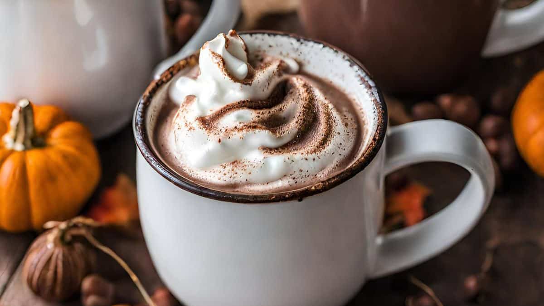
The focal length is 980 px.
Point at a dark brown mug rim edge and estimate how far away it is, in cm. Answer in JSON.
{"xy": [258, 198], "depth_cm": 32.2}
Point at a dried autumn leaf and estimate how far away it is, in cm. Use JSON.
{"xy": [117, 203], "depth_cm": 43.2}
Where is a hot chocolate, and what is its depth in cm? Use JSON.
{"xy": [255, 122], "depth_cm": 34.5}
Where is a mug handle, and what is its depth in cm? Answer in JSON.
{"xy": [451, 215], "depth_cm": 37.9}
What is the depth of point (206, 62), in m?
0.350
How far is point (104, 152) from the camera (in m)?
0.456
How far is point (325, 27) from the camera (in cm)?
46.0
